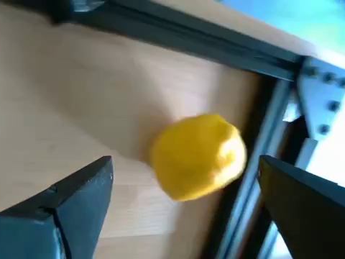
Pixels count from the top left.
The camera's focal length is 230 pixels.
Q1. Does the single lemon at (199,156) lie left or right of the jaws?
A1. right

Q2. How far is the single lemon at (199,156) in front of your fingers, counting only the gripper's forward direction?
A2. roughly 19 millimeters

